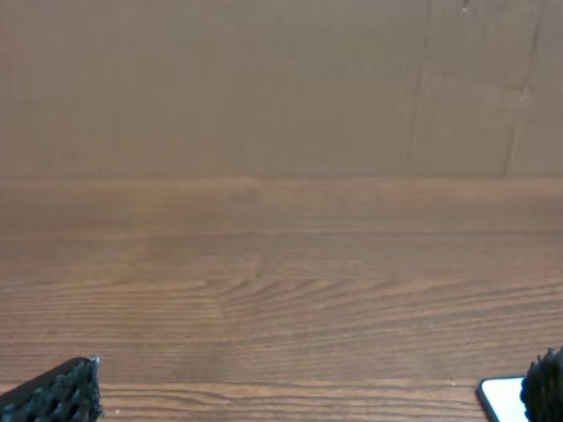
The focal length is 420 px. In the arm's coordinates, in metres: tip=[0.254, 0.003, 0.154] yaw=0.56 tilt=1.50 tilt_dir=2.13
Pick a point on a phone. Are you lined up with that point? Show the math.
Phone: pixel (499, 389)
Where the gripper would land if lowered straight down: below the image
Gap right in the image ≈ 0.137 m
Gap up in the image ≈ 0.126 m
Image right, in the arm's axes = (cos(yaw), sin(yaw)) = (cos(0.56), sin(0.56)) = (0.847, 0.531)
Image up, in the arm's axes = (-sin(yaw), cos(yaw)) = (-0.531, 0.847)
Move = gap right × image right + gap up × image up = 0.137 × (0.847, 0.531) + 0.126 × (-0.531, 0.847) = (0.049, 0.179) m
New position = tip + move = (0.254, 0.003) + (0.049, 0.179) = (0.303, 0.182) m
Length of the move = √(0.049² + 0.179²) = 0.186 m
Lined up (within 0.02 m)? 0.186 ≥ 0.02, so no
